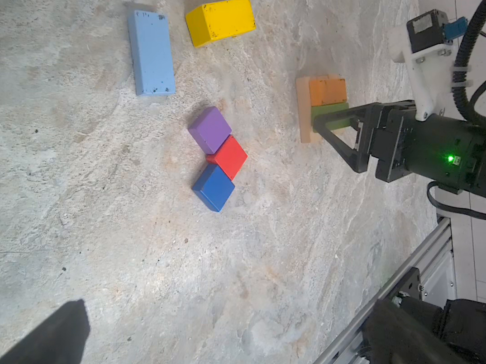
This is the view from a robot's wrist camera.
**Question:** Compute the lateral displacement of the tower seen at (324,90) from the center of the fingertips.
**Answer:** right 4.8 inches

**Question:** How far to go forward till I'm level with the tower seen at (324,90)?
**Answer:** roughly 11.5 inches

